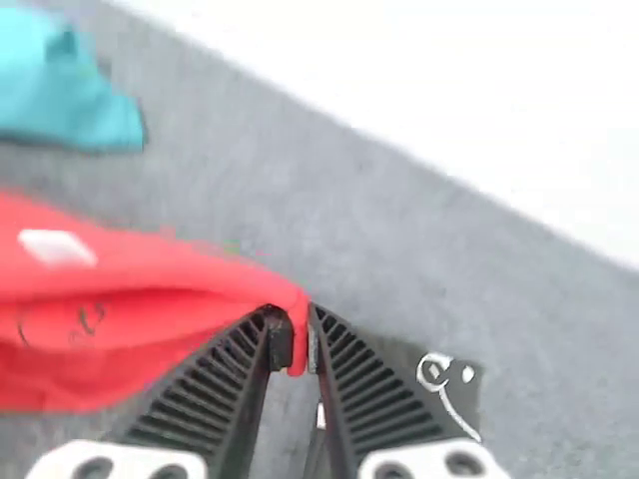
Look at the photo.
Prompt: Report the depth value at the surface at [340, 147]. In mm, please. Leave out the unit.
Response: 497

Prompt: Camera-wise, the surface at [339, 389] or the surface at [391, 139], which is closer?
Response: surface at [339, 389]

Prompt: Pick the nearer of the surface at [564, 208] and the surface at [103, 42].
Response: surface at [103, 42]

